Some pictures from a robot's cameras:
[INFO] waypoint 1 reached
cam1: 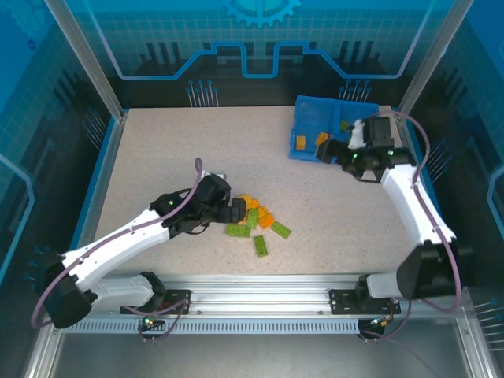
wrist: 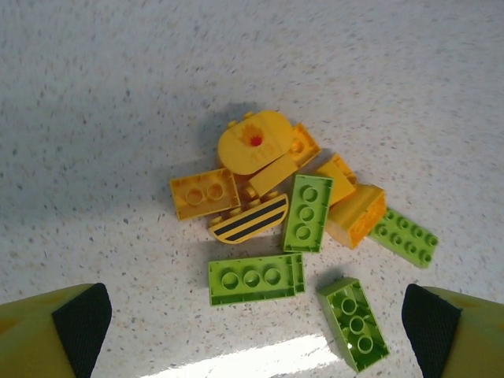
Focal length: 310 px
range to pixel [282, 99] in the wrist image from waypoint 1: 279 millimeters
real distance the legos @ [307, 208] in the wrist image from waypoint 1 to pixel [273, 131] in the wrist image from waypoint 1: 66 millimeters
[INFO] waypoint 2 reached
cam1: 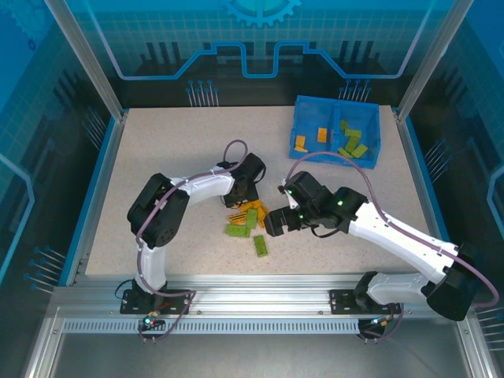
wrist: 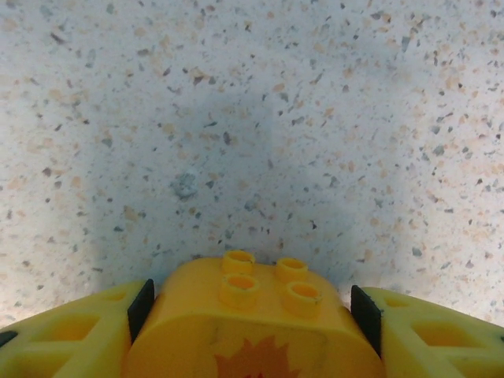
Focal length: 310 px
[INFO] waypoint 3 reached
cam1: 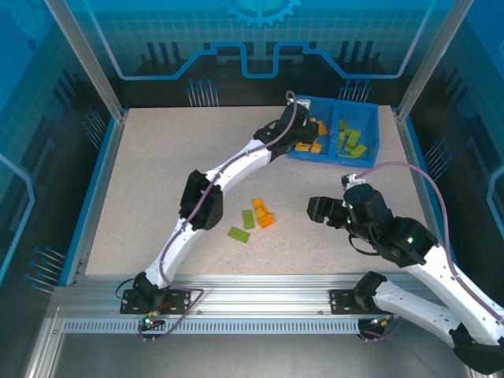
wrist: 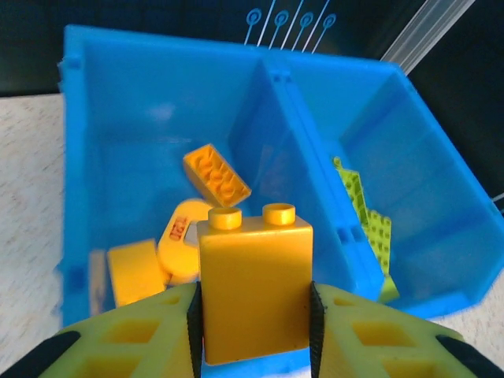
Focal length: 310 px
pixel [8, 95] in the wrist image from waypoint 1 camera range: 234 millimeters
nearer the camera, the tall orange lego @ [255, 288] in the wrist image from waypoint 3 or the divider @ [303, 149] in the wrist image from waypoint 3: the tall orange lego
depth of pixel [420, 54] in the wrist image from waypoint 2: 93 millimeters
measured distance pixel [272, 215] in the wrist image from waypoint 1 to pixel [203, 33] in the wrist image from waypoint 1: 175 millimeters
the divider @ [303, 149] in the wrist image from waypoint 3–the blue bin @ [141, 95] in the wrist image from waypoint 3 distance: 142 millimeters
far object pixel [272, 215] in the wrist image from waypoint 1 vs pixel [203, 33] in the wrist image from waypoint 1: pixel [203, 33] in the wrist image from waypoint 1
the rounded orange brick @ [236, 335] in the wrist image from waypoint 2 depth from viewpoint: 65 millimeters
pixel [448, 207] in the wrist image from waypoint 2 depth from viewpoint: 103 millimeters
